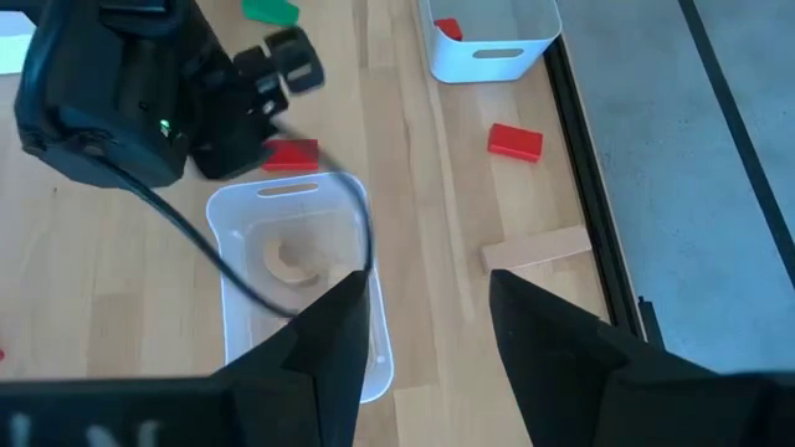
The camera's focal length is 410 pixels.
Would the hand remain short of the plain light-wood block seen at column 542, row 247 following a 150mm forward move along its axis? (Y/N)
Y
Lateral shift needed to align the end effector with the plain light-wood block seen at column 542, row 247? Use mm.
right by 147
In gripper-forward terms, how far away is the red block seen at column 514, row 142 from the tips? Use mm. Digits only.
377
Compared with the jaws, is the red block seen at column 514, row 142 on the left or the right?
right
